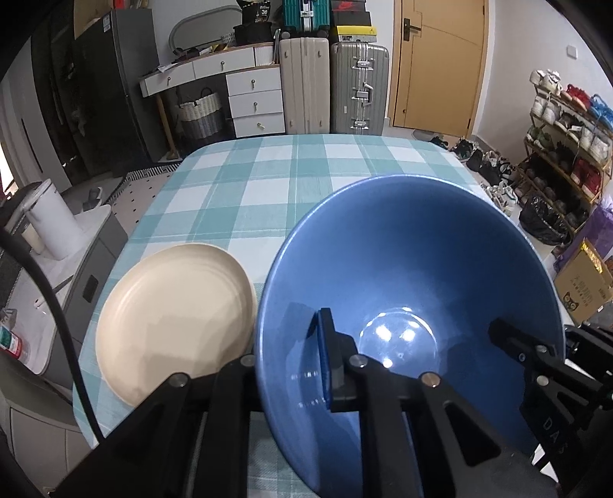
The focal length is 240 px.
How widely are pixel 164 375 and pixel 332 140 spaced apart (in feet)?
1.847

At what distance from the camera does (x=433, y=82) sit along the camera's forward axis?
4.600 feet

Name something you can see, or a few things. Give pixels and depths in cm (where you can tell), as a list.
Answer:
- wooden door [441,61]
- large blue bowl [402,276]: 15.8 cm
- table [276,184]: 40.1 cm
- shoe rack [569,143]
- white drawer desk [253,100]: 125.3 cm
- beige plate [176,322]: 22.5 cm

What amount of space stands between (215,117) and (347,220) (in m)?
1.707

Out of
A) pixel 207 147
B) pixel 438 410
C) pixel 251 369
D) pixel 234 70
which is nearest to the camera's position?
pixel 438 410

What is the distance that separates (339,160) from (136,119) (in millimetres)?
1707

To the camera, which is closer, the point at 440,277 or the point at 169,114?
the point at 440,277

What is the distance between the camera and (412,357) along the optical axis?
0.478ft

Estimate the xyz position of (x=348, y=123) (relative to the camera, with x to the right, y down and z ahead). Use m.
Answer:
(0.287, -0.862, 1.357)

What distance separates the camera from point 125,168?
1.498 meters

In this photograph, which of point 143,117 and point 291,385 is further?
point 143,117

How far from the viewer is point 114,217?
591mm

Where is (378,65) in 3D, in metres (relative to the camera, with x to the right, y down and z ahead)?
(0.446, -1.140, 1.025)

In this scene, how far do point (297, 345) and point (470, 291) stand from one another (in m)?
0.132

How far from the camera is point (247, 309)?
22.3 cm

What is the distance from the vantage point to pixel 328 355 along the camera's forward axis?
3.21 inches

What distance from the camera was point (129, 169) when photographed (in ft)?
4.953

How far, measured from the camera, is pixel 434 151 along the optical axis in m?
0.498
